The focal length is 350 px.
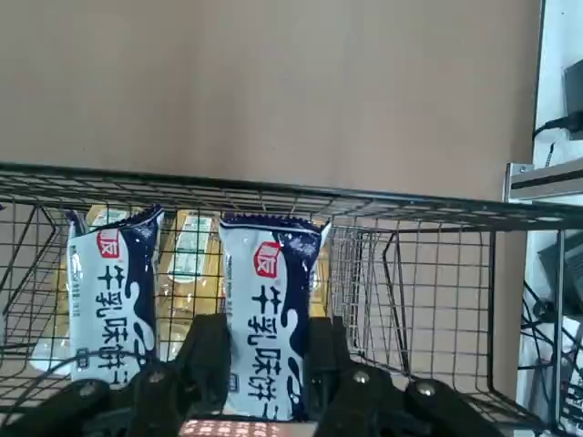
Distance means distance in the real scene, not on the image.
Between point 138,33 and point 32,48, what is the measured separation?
162 mm

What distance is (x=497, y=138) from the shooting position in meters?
0.573

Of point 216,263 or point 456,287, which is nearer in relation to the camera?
point 216,263

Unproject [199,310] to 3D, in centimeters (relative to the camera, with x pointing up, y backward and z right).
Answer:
(-8.0, -31.6, -8.5)

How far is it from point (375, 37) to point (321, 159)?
0.721ft

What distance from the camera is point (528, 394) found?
0.563 metres

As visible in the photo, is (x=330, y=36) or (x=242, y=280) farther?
(x=330, y=36)

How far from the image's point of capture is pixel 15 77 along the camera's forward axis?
1.754ft

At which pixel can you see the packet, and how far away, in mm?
(270, 319), 118 mm

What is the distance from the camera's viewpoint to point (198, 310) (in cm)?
31.6

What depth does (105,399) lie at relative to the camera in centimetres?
8.8

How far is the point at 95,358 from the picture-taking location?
0.174m

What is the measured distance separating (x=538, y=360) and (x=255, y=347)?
62.4cm

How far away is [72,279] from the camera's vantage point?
0.172 m

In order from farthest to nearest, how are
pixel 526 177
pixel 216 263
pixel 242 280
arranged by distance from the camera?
pixel 526 177 → pixel 216 263 → pixel 242 280

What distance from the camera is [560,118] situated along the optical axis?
570 millimetres

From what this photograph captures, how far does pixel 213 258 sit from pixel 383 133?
0.360 m

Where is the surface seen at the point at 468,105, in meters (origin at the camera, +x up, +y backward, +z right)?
(0.192, -0.572, 0.285)
